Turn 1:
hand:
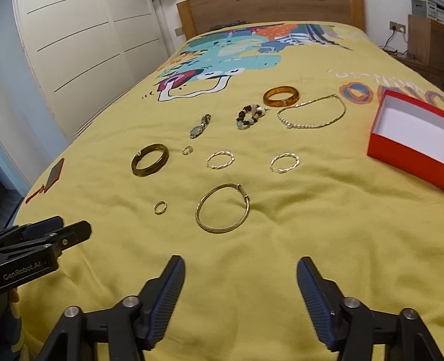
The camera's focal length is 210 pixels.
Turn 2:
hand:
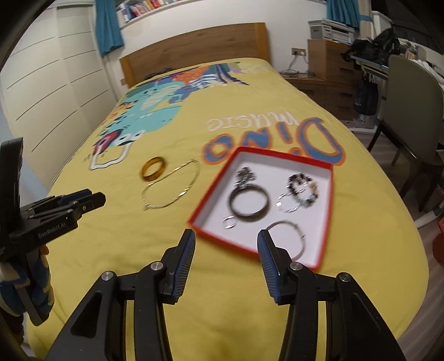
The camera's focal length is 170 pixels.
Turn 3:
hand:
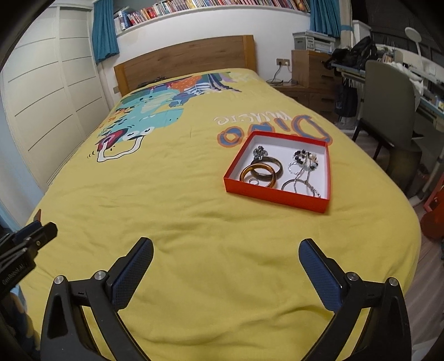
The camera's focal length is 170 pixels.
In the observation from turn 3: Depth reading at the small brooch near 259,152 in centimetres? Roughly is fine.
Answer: 42 cm
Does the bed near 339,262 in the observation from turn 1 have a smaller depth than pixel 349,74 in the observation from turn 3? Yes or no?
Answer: yes
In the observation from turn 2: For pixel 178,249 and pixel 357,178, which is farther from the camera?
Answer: pixel 357,178
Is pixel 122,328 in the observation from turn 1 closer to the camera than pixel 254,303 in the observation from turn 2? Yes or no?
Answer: yes
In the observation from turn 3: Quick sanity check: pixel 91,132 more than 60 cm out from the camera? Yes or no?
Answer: yes
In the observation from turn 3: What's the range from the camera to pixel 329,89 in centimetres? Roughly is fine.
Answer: 134 cm
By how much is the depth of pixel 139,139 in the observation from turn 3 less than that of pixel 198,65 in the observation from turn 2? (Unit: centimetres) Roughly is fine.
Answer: 61 cm
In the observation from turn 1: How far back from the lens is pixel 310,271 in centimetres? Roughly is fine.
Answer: 9 cm
